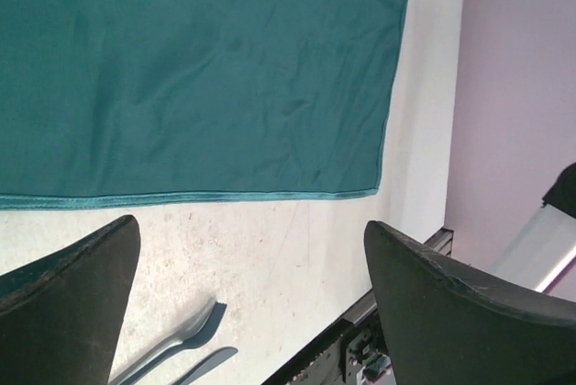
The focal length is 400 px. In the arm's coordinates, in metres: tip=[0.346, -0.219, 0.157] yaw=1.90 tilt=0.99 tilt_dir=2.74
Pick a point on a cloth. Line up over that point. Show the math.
Cloth: pixel (155, 81)
Spot straight below the gripper: (87, 177)
Error right in the image ≈ 0.052 m
Error up in the image ≈ 0.060 m
Image right, in the arm's axes = (cos(yaw), sin(yaw)) = (cos(1.90), sin(1.90)) = (-0.323, 0.946)
Image up, in the arm's axes = (-sin(yaw), cos(yaw)) = (-0.946, -0.323)
Move = error right × image right + error up × image up = 0.052 × (-0.323, 0.946) + 0.060 × (-0.946, -0.323) = (-0.074, 0.030) m
New position = tip + move = (0.346, -0.219) + (-0.074, 0.030) = (0.272, -0.189) m
Distance to move = √((-0.074)² + 0.030²) = 0.080 m
Lined up to begin with (within 0.02 m)? 0.080 ≥ 0.02, so no
